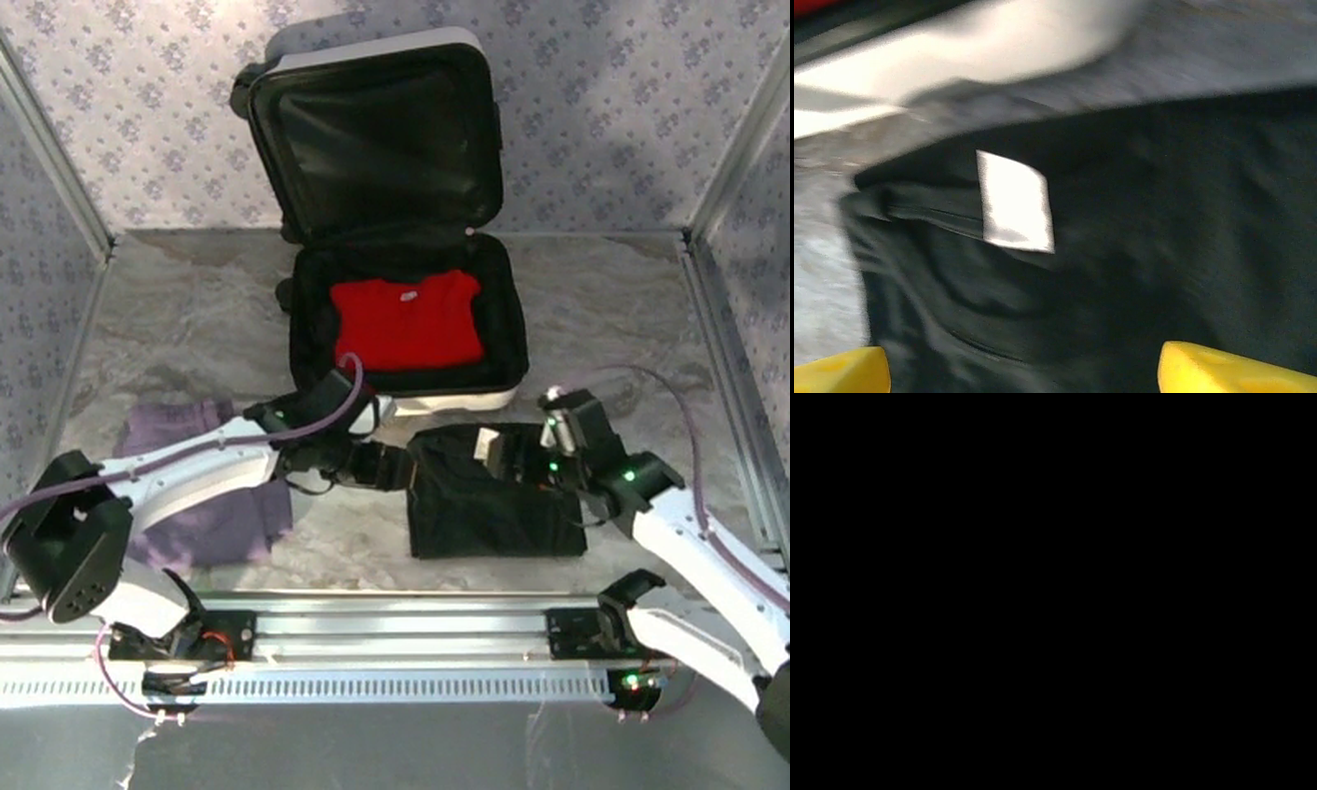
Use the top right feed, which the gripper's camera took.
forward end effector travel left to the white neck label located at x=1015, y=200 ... 9.6 cm
